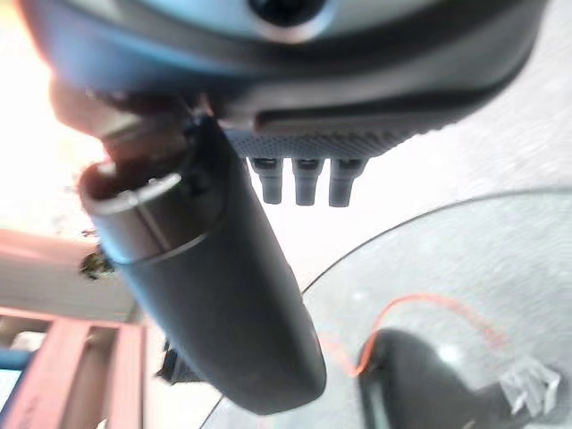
1. Given pixel 405,331 and pixel 503,374, return the one closer to the camera.
pixel 503,374
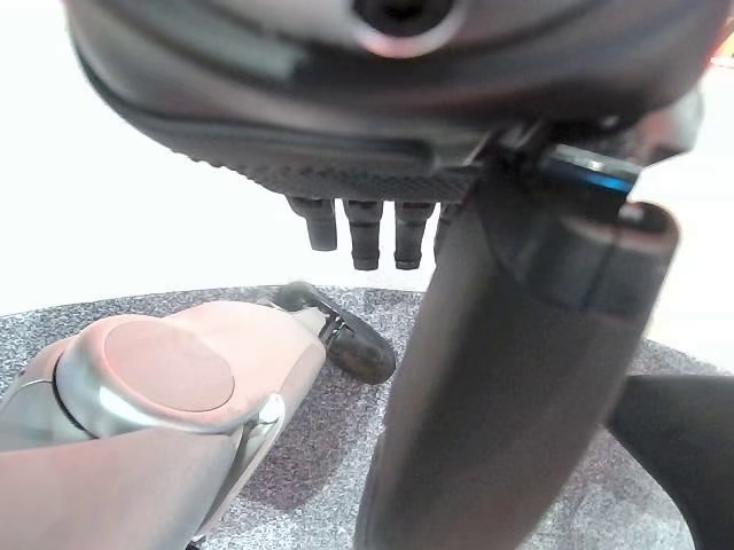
2. Given pixel 582,508 and pixel 189,409, return the one closer to the camera.
pixel 189,409
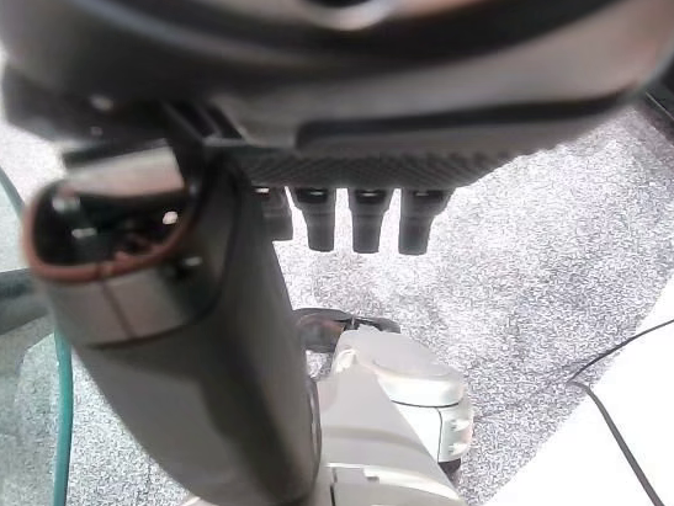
3. Given pixel 425,223 and pixel 560,303, return the one closer to the camera.
pixel 425,223
